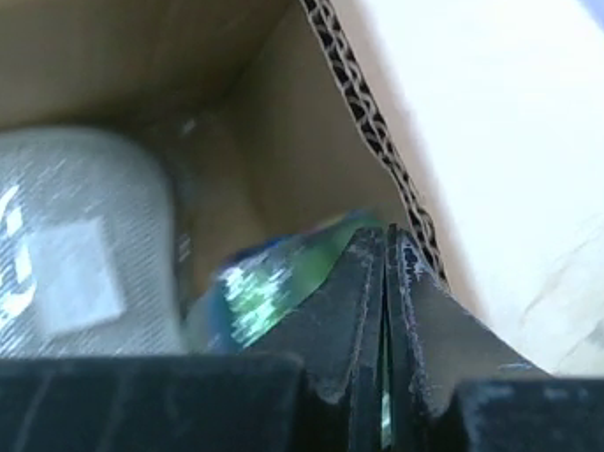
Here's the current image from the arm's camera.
Which sits further from the lens, point (138, 340) or point (247, 315)? Answer: point (138, 340)
which one closer to camera, point (83, 333) or point (499, 322)? Answer: point (83, 333)
the depth at point (55, 62)? In m, please. Answer: 0.243 m
Given 1.1 m, is point (562, 37) nearer the camera than that? Yes or no? Answer: yes
Find the distance between point (53, 243) and the camera. In m, please. Answer: 0.286 m
How long would a straight line from point (499, 322) to point (247, 315) be? In m, please. Answer: 0.238 m
